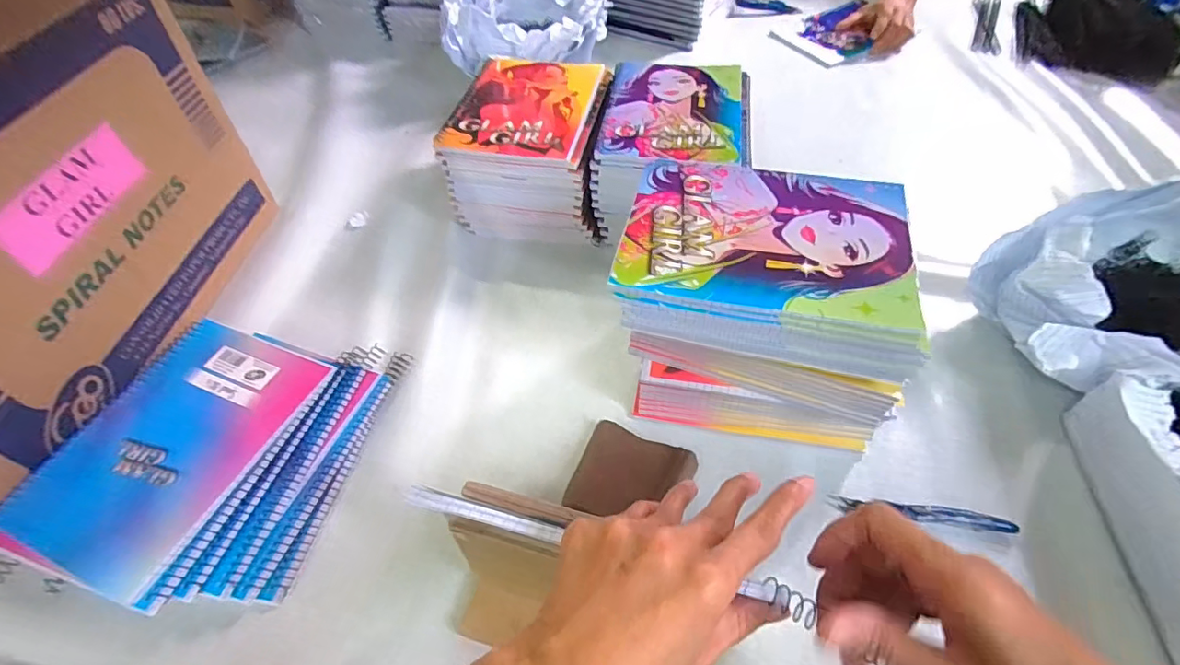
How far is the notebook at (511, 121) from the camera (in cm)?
61.6
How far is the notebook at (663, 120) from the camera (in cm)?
59.1
